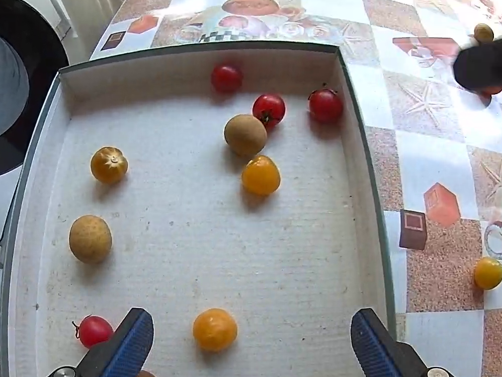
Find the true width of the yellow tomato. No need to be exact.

roughly 2 centimeters

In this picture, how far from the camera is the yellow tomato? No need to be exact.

roughly 14 centimeters

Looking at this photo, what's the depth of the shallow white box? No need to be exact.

roughly 16 centimeters

